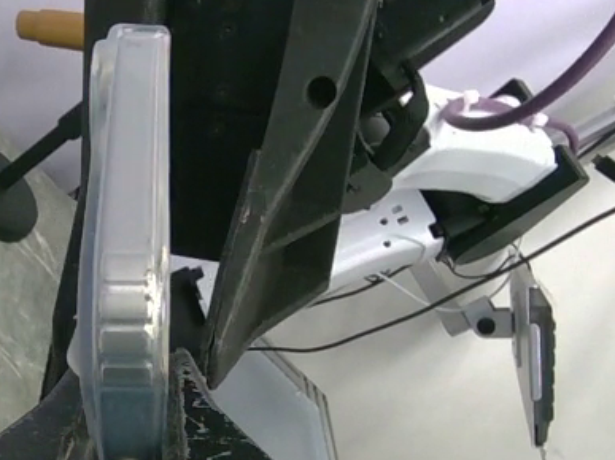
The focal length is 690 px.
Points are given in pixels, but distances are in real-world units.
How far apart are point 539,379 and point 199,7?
2.152 feet

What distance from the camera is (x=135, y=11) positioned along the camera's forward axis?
191mm

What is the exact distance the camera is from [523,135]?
49.0cm

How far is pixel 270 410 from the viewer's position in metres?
0.95

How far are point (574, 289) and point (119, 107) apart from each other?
1302 mm

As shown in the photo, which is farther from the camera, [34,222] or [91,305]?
[34,222]

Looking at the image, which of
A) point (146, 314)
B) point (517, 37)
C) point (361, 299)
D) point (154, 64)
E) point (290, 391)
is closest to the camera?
point (146, 314)

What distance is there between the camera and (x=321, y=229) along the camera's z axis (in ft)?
0.71

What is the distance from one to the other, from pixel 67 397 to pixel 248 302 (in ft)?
0.24

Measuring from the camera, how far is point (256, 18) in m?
0.20

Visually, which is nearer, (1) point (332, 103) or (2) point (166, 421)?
(2) point (166, 421)

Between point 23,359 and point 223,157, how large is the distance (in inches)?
16.22

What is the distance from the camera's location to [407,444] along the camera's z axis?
152.8 centimetres

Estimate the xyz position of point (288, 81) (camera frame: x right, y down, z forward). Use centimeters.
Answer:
(-0.6, -3.9, 18.6)

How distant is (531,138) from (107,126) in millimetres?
437

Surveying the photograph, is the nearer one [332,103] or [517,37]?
[332,103]

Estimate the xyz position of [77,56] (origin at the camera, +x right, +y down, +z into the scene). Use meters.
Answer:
(-0.243, -0.185, 0.706)

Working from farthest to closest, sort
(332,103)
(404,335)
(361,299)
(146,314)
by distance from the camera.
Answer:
(404,335) > (361,299) > (332,103) > (146,314)

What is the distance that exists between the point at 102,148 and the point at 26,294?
1.832 feet

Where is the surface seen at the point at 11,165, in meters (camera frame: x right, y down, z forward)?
(-0.277, -0.062, 0.613)

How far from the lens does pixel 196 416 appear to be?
9.8 cm

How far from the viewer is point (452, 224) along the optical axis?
56.8cm

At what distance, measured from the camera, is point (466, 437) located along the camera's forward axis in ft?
5.08
